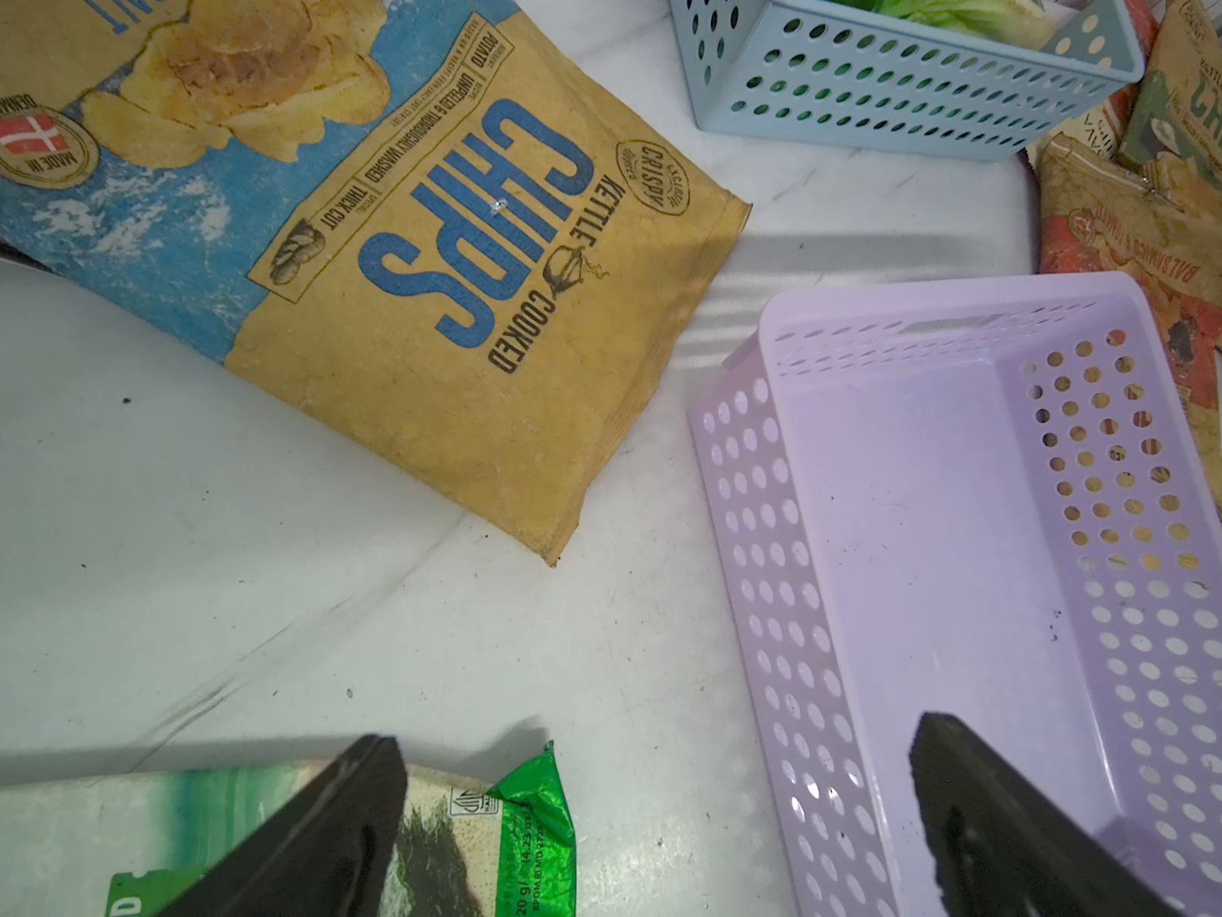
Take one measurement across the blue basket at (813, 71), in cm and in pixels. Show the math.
True size: about 27.3 cm
Edge pixels: (687, 80), (1138, 80)
Apparent size = 1138 - 687 = 451 px
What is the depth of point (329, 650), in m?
0.187
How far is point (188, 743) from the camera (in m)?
0.169
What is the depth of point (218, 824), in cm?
16.3
